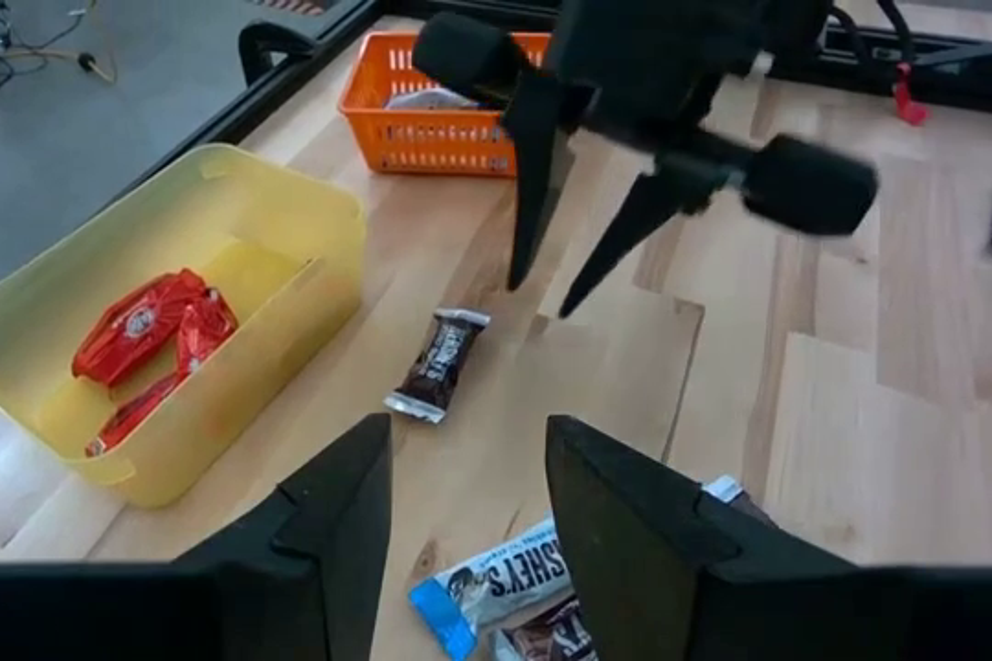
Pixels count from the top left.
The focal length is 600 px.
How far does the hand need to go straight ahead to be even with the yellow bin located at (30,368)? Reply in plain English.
0.191 metres in the pointing direction.

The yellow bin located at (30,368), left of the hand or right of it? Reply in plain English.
Left.

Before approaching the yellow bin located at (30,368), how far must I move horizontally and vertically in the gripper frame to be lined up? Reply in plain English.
It's 0.216 metres left and 0.067 metres down in the gripper's frame.

